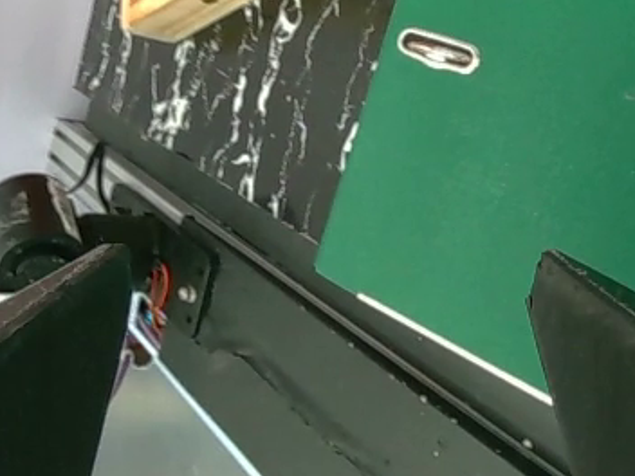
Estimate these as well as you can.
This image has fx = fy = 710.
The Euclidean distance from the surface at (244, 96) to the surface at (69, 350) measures 43.6 centimeters.
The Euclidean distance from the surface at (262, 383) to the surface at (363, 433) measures 10.0 centimeters.
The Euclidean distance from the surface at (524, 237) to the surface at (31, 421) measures 21.7 centimeters.
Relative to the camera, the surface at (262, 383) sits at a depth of 49.5 centimeters.
